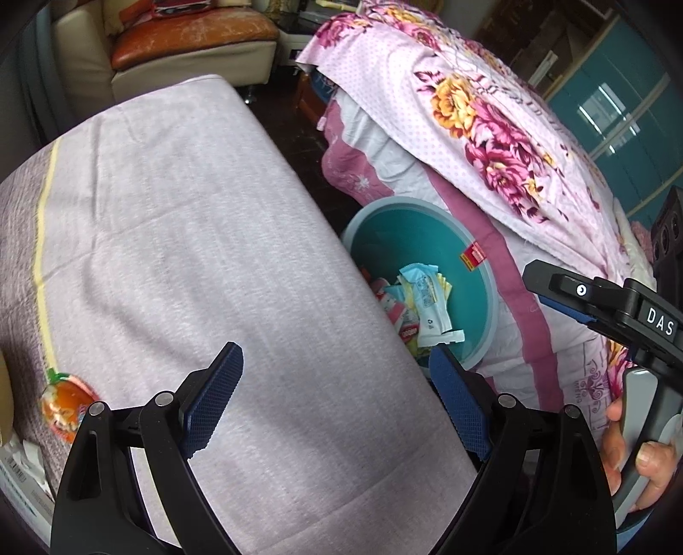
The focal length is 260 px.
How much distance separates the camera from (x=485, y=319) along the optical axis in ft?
1.03

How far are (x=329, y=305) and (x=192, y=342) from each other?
9.8 cm

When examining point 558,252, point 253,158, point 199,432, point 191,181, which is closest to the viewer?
point 199,432

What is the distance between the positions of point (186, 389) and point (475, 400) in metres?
0.10

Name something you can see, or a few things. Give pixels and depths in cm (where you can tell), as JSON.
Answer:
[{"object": "table", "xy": [192, 213], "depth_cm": 17.9}, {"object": "orange wrapper", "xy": [64, 405]}, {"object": "bin", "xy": [354, 222], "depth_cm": 28.9}, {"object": "floral quilt", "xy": [469, 106], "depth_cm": 31.8}]

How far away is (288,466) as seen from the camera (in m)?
0.13

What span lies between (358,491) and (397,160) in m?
0.53

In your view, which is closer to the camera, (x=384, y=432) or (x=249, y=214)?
(x=384, y=432)

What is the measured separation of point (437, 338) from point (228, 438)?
0.29 meters

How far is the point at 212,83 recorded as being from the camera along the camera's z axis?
0.826 feet

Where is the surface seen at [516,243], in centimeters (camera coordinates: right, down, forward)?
(28.9, -5.5, 34.0)

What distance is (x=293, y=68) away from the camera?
1052 millimetres

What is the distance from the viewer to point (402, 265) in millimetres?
437

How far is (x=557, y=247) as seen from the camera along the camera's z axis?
27.5cm

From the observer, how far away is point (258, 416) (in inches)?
5.55

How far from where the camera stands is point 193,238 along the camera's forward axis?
0.17m

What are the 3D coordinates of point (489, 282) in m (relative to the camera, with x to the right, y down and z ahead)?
(0.222, 0.007, 0.328)

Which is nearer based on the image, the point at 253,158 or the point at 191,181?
the point at 191,181
